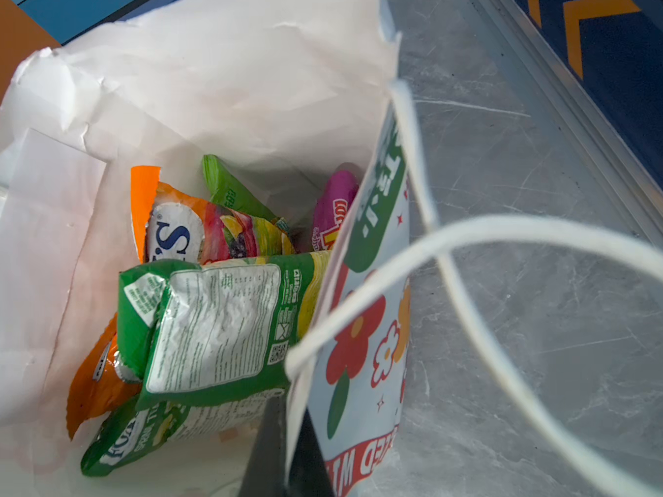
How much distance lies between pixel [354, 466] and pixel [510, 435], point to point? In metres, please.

Approximately 0.216 metres.

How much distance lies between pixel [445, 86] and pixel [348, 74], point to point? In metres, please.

Approximately 0.287 metres.

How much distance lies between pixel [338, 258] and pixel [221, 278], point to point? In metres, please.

Approximately 0.080 metres.

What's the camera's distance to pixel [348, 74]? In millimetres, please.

Its depth is about 144 millimetres.

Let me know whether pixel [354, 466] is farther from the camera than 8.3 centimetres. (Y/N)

Y.

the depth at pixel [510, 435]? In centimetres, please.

Pixel [510, 435] sits about 30.1 centimetres away.

